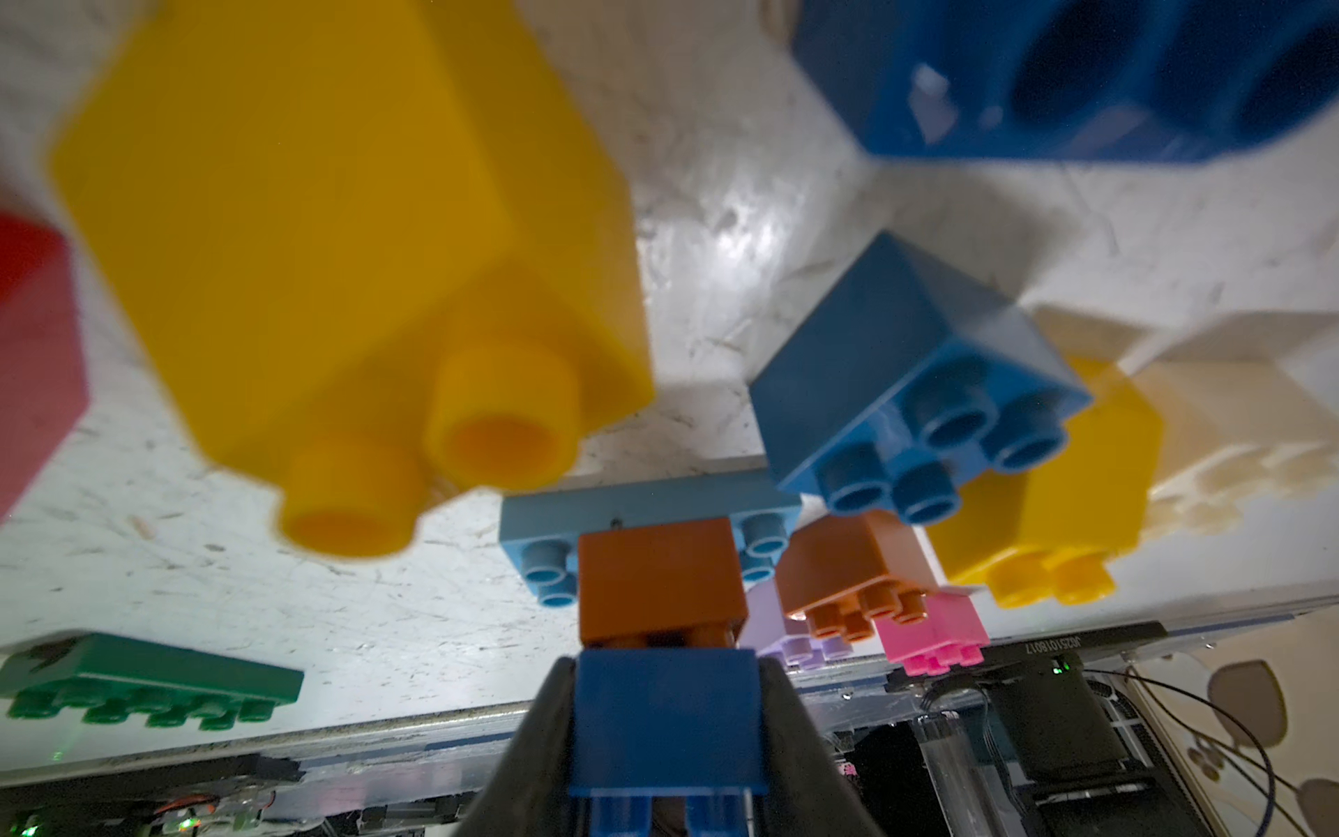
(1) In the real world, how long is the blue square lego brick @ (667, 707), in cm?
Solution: Around 2.9cm.
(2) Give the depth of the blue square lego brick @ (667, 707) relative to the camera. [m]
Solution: Around 0.072m.
